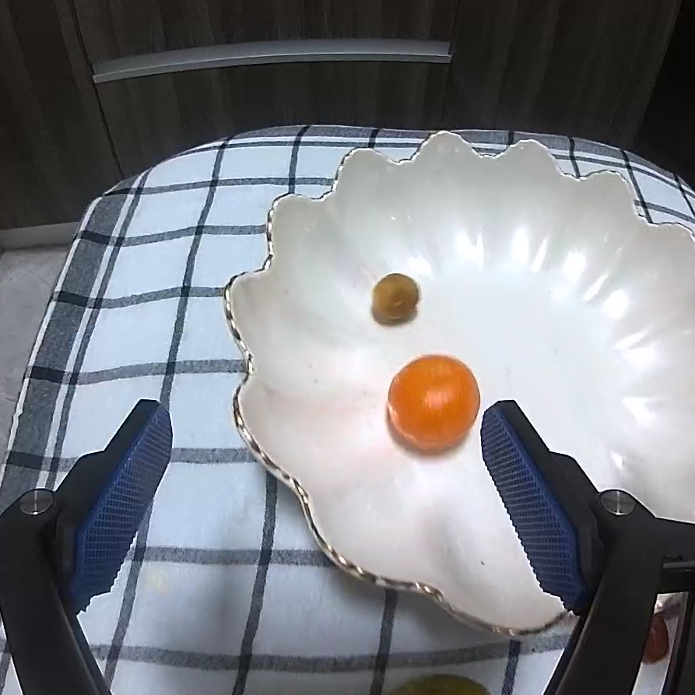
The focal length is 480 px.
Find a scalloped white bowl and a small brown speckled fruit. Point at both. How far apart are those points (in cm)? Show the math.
Scalloped white bowl: pixel (575, 310), depth: about 27.8 cm
Small brown speckled fruit: pixel (394, 300), depth: about 26.6 cm
Difference in the image plane: about 12.2 cm
Depth difference = 27.8 - 26.6 = 1.2 cm
Total distance = sqrt(difference in the image plane^2 + depth difference^2) = sqrt(12.2^2 + 1.2^2) = 12.3 cm
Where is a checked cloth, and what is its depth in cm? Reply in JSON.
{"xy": [234, 647], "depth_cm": 16.4}
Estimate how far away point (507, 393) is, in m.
0.244
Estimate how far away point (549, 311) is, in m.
0.279
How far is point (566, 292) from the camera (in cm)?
28.5
